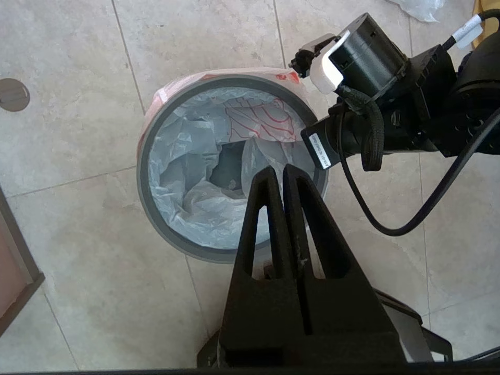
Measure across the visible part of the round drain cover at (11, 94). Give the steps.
Actual size ≈ 5.9 cm
Edges: (11, 78), (11, 111)
Size in the image = 111 - 78 = 33 px
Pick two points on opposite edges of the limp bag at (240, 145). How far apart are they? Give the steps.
Actual size ≈ 22.9 cm
Edges: (163, 219), (285, 103)
Size in the image = √((285 - 163)² + (219 - 103)²) = 168 px
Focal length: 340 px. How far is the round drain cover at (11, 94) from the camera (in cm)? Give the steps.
Depth = focal length · actual size / size in the image = 340 · 5.9 / 33 = 60.8 cm
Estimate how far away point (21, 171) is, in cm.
66.0
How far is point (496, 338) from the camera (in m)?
1.032
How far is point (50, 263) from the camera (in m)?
0.711
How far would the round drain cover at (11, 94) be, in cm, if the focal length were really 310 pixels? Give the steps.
Depth = focal length · actual size / size in the image = 310 · 5.9 / 33 = 55.4 cm
